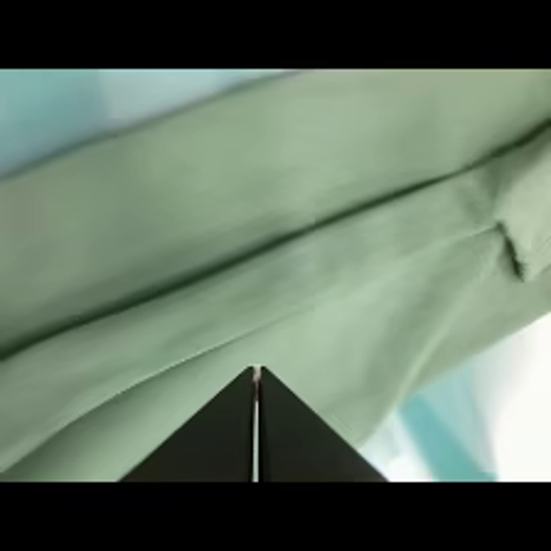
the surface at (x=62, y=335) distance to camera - 0.251 metres
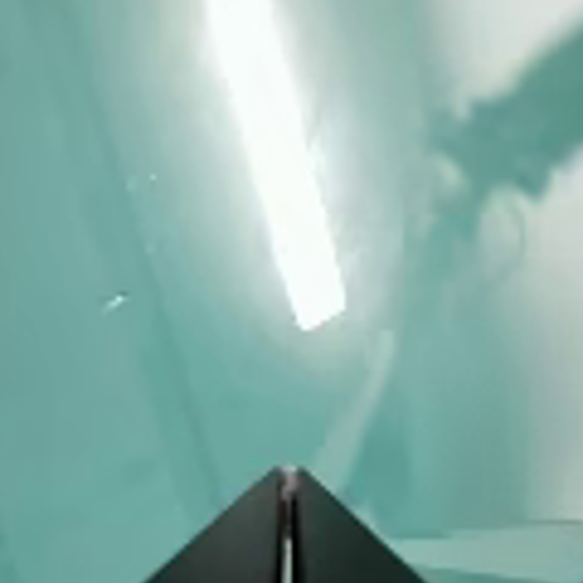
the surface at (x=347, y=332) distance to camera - 0.523 metres
